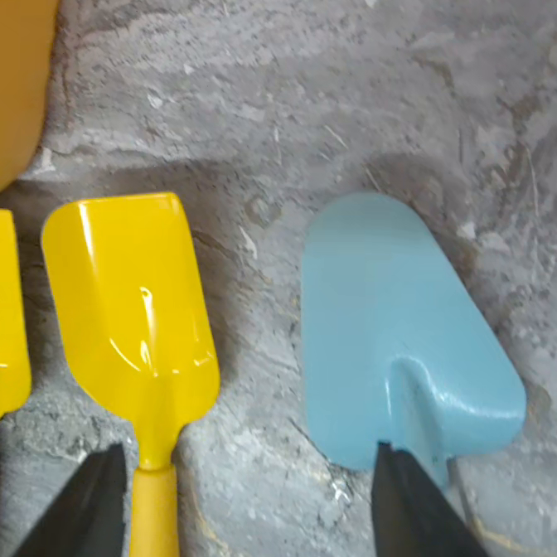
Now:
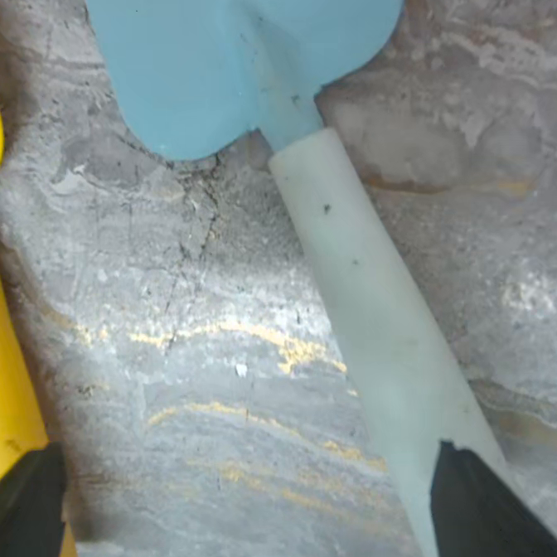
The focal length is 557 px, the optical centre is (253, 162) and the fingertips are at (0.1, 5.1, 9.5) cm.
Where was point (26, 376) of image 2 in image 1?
out of view
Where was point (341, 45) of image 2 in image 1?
[473, 431]
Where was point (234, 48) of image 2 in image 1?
[397, 406]
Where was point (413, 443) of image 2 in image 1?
out of view
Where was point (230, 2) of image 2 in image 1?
[396, 366]
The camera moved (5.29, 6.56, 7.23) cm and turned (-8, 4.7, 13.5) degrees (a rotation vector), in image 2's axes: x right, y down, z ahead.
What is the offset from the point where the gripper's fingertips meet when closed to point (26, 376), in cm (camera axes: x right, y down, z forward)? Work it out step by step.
In image 1: out of view, so can't triangulate
Depth by eye ≈ 16.5 cm
Right of the camera ≈ -6.7 cm
Down from the camera ≈ 5.9 cm
Offset = (right, down, depth) − fingertips = (-6.7, 5.9, 16.5) − (0.1, 5.1, 9.5) = (-6.8, 0.8, 7.0) cm
Is that point where the fingertips would close? no
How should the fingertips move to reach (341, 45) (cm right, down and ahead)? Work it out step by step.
In image 1: (473, 431)
Lens distortion: small, but non-square pixels can throw off triangulation
Depth by eye ≈ 13.2 cm
Right of the camera ≈ 2.1 cm
Down from the camera ≈ -2.6 cm
Offset = (right, down, depth) − fingertips = (2.1, -2.6, 13.2) − (0.1, 5.1, 9.5) = (2.0, -7.7, 3.7) cm
Is that point where the fingertips would close? no
